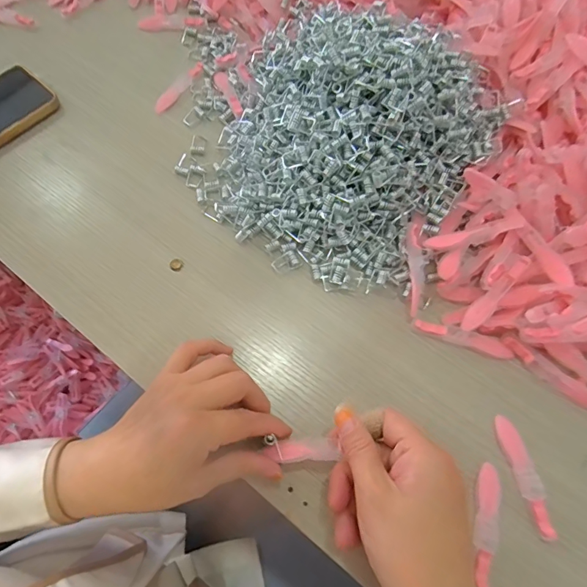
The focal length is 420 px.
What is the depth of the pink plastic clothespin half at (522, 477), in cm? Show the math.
Opposite edges: (498, 415), (555, 540)
Real span ≈ 9.5 cm
Span in pixels = √((555 − 498)² + (540 − 415)²) = 137 px
Distance from the camera = focal length × real span ÷ span in pixels = 420 × 9.5 ÷ 137 = 29.1 cm
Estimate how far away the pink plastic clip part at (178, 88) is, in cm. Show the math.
Opposite edges: (201, 63), (155, 112)
Real span ≈ 7.1 cm
Span in pixels = √((201 − 155)² + (112 − 63)²) = 67 px
Distance from the camera = focal length × real span ÷ span in pixels = 420 × 7.1 ÷ 67 = 44.5 cm
